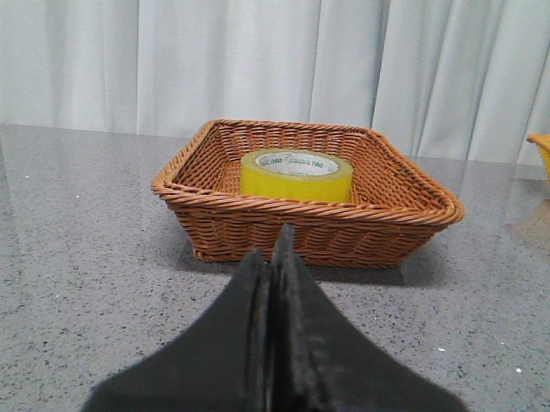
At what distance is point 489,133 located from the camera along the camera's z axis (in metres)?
0.784

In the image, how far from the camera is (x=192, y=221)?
318mm

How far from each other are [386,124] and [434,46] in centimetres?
15.2

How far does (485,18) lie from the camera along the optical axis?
72.9 centimetres

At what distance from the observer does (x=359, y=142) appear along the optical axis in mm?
602

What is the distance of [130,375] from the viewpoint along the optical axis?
0.060 meters

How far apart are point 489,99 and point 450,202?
52.9 cm

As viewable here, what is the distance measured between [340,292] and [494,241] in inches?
8.44

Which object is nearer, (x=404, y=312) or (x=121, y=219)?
(x=404, y=312)

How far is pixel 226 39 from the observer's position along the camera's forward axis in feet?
2.393

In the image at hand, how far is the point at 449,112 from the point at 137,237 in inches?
24.34

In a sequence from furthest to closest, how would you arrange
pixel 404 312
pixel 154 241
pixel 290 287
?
pixel 154 241, pixel 404 312, pixel 290 287

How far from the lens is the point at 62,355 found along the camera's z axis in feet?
0.774

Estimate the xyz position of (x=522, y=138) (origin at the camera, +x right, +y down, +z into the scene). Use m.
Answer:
(0.457, -0.090, 0.788)

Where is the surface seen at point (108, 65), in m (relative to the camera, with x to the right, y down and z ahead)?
(-0.290, -0.211, 0.737)

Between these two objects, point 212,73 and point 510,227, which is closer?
point 510,227

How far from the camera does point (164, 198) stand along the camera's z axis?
30.0 centimetres

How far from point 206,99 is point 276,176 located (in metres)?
0.440

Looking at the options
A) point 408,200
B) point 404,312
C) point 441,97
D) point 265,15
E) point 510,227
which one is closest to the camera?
point 404,312

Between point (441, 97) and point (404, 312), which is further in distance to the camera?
point (441, 97)

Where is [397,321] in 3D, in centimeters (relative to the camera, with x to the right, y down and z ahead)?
(8.3, 9.2, 29.0)

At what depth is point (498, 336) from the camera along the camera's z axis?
11.14 inches

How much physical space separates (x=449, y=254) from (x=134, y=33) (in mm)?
609
